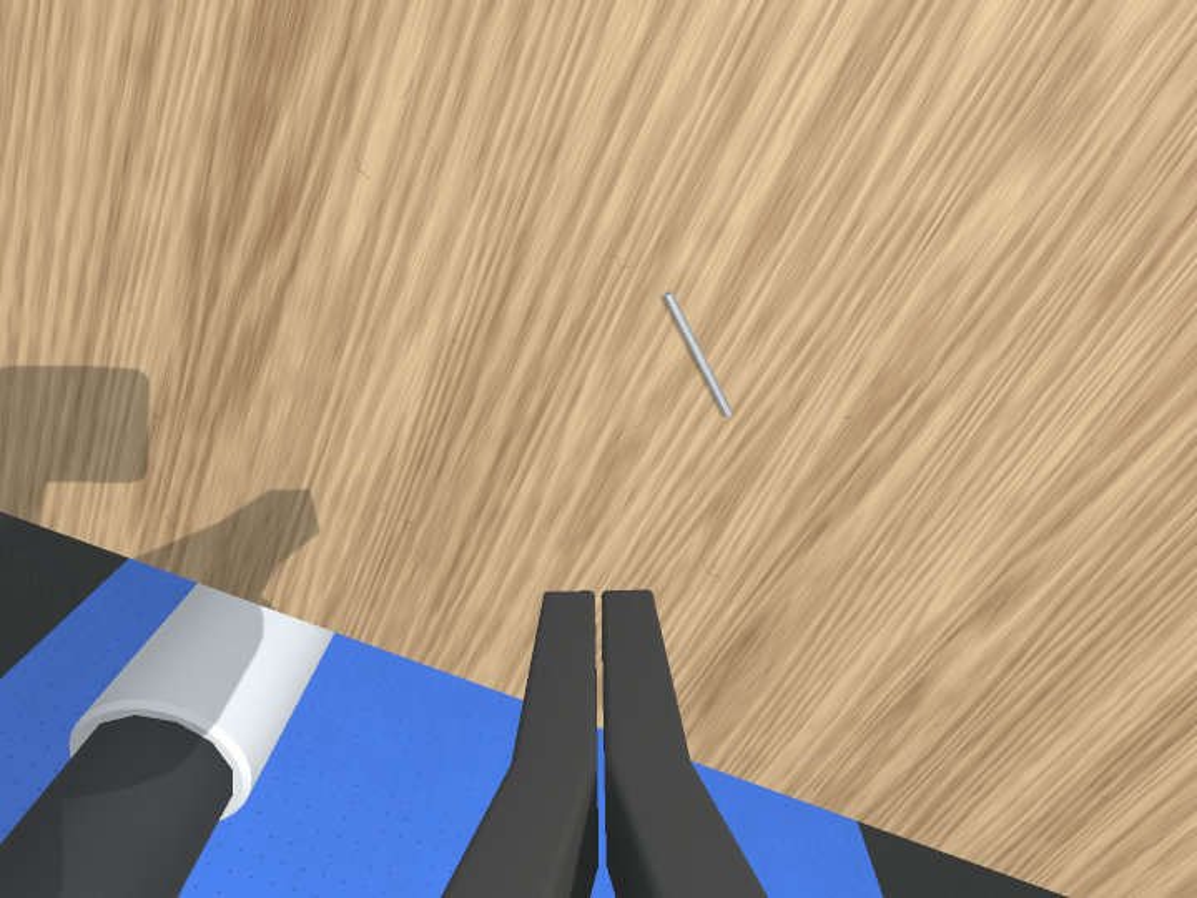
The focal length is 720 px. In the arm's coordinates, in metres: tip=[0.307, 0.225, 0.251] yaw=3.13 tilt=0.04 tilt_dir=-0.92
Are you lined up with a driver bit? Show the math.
Driver bit: at (699, 353)
Going straight down, the gripper lands at: (607, 319)
Error right in the image ~ 0.035 m
Error up in the image ~ -0.013 m
Image right, in the arm's axes = (cos(yaw), sin(yaw)) = (cos(3.13), sin(3.13)) = (-1.000, 0.012)
Image up, in the arm's axes = (-sin(yaw), cos(yaw)) = (-0.012, -1.000)
Move = error right * image right + error up * image up = 0.035 * (-1.000, 0.012) + (-0.013) * (-0.012, -1.000) = (-0.035, 0.013) m
New position = tip + move = (0.307, 0.225) + (-0.035, 0.013) = (0.272, 0.238) m
Distance to move = sqrt((-0.035)**2 + 0.013**2) = 0.037 m
Lined up (within 0.02 m)? 0.037 >= 0.02, so no
